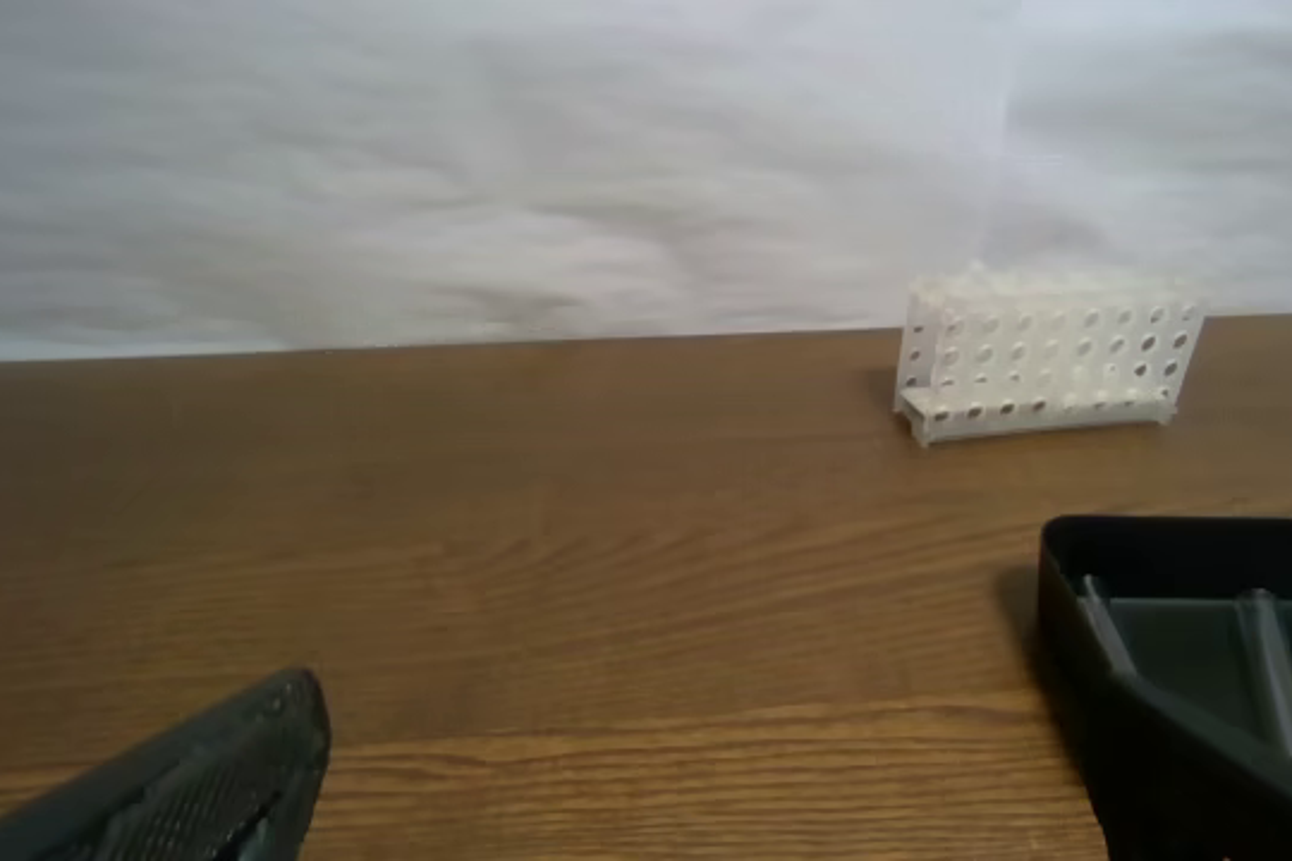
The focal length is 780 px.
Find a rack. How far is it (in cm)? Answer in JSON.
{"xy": [1049, 359], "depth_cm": 47.2}
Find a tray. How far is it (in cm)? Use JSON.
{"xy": [1075, 627], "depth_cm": 29.8}
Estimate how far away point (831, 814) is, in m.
0.270
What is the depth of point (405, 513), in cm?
42.7
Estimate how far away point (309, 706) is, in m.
0.095
